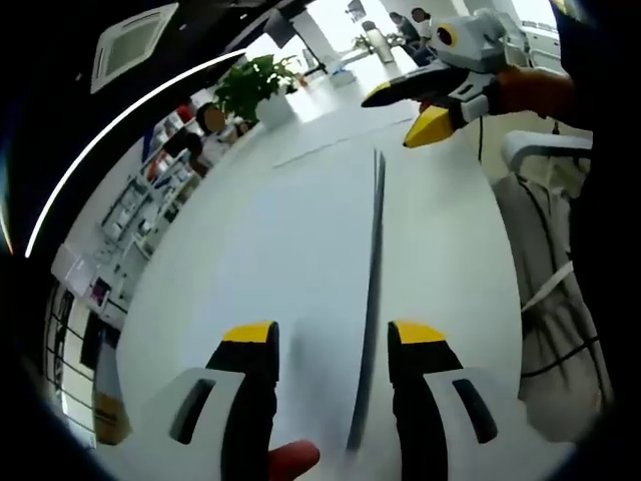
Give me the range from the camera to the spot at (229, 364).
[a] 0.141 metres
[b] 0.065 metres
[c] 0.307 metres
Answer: [b] 0.065 metres
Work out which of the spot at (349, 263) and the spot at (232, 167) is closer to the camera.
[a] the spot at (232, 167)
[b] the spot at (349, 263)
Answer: [b] the spot at (349, 263)
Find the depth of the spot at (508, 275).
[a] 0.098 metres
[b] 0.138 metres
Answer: [a] 0.098 metres
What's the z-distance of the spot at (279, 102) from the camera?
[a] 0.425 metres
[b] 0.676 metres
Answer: [b] 0.676 metres
